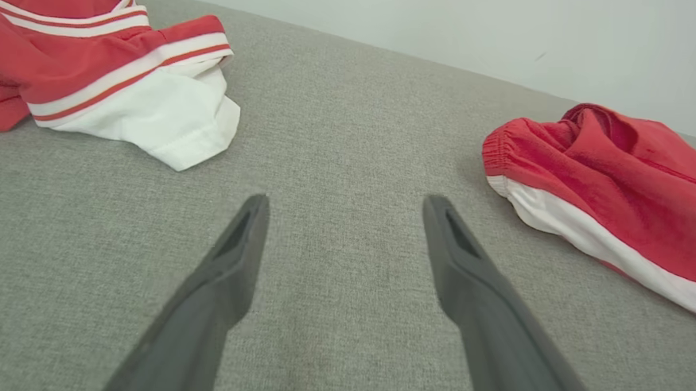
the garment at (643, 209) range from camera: 250 mm
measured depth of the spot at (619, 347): 227 mm
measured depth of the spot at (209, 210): 210 mm
